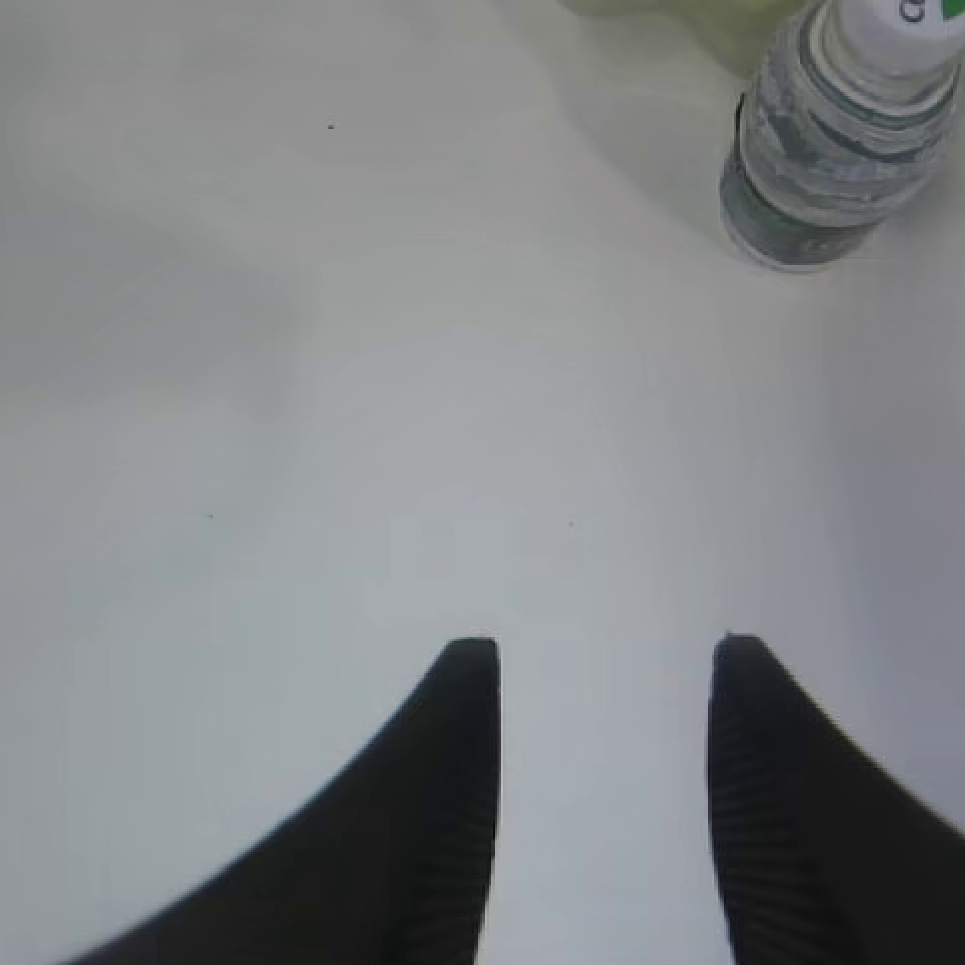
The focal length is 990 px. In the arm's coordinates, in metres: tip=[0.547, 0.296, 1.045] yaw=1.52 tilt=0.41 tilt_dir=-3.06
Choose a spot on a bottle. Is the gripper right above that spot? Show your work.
Bottle: at (849, 115)
Going straight down, the gripper lands at: (630, 568)
Error right in the picture ≈ 0.056 m
Error up in the picture ≈ 0.126 m
Picture right, in the arm's axes = (cos(yaw), sin(yaw)) = (cos(1.52), sin(1.52)) = (0.051, 0.999)
Picture up, in the arm's axes = (-sin(yaw), cos(yaw)) = (-0.999, 0.051)
Move = error right × picture right + error up × picture up = 0.056 × (0.051, 0.999) + 0.126 × (-0.999, 0.051) = (-0.123, 0.062) m
Goal = tip + move = (0.547, 0.296) + (-0.123, 0.062) = (0.424, 0.358) m
Distance to move = √((-0.123)² + 0.062²) = 0.138 m
Lined up (within 0.02 m)? 0.138 ≥ 0.02, so no
